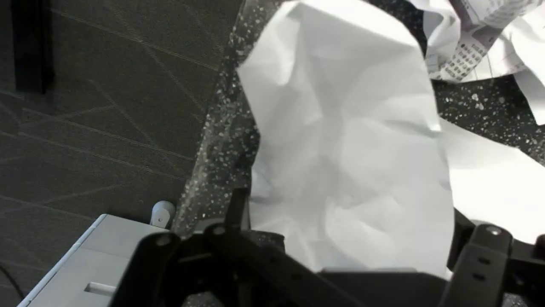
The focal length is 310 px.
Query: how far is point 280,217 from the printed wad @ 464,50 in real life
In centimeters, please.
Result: 11.7 centimetres.
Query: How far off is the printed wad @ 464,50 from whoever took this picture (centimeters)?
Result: 14.7 centimetres.
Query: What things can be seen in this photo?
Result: Crumpled paper, a speckled countertop, a black gripper, a dark floor, part of a white box-like object
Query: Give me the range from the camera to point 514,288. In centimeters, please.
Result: 11.4 centimetres.
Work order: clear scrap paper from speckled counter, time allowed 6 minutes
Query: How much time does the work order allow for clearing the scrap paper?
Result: 6 minutes
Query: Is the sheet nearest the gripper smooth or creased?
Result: Creased
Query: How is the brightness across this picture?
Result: The pale items on the right are very bright, while the gripper and floor are dark.
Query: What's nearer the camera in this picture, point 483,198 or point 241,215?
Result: Point 241,215.
